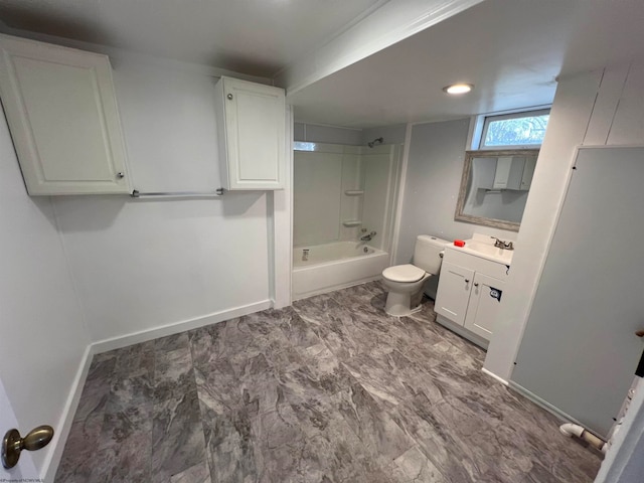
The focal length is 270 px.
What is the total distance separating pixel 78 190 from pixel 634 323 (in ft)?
10.5

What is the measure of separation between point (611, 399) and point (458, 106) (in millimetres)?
2199

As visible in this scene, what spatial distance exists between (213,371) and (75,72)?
2076 millimetres

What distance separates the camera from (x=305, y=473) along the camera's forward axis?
1377 millimetres

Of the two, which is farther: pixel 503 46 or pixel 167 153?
pixel 167 153

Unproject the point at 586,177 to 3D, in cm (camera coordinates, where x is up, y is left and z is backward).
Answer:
(36, -147, -149)

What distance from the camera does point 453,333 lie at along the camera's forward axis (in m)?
2.56

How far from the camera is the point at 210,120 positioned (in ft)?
7.11

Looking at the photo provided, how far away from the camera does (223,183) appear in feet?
7.43

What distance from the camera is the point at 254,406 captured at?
1751 millimetres

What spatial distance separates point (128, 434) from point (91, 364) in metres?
0.82

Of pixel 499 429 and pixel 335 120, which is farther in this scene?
pixel 335 120

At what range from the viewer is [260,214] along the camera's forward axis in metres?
2.59

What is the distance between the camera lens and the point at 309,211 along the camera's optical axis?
12.3 ft

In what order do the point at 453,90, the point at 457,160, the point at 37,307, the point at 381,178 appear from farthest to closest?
the point at 381,178
the point at 457,160
the point at 453,90
the point at 37,307

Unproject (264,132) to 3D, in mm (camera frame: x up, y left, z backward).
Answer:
(856, 454, -2100)

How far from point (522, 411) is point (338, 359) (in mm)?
1269

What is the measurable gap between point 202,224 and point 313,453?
6.10 ft

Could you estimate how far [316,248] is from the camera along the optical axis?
3877mm

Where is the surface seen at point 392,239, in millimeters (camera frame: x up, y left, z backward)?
(20, -948, -3580)

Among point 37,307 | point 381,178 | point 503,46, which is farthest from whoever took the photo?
point 381,178

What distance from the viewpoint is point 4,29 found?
1.50 m

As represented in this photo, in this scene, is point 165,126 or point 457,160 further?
point 457,160
